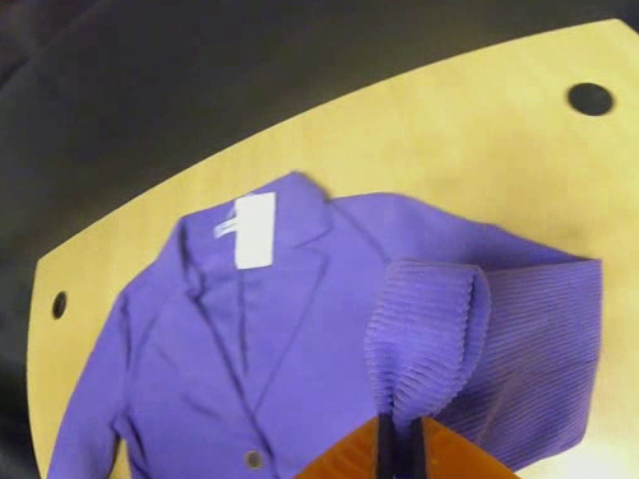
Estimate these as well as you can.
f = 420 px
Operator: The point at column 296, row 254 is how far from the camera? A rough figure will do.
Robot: 0.41 meters
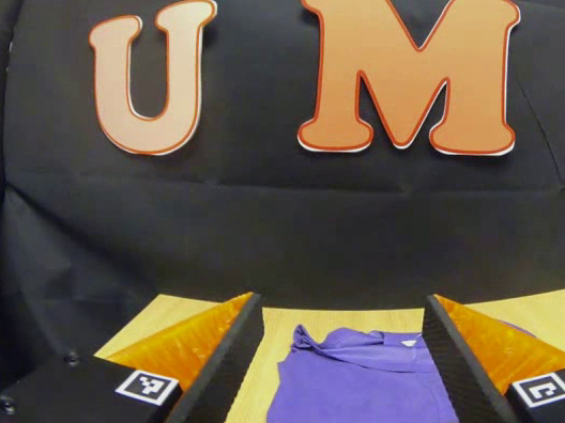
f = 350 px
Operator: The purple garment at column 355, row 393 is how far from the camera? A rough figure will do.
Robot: 0.35 meters
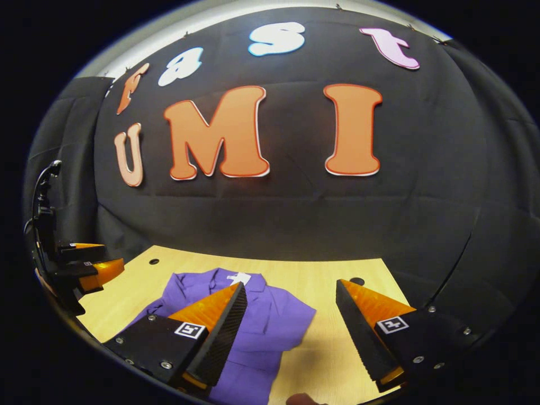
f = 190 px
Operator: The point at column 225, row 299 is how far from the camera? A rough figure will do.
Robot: 0.12 meters
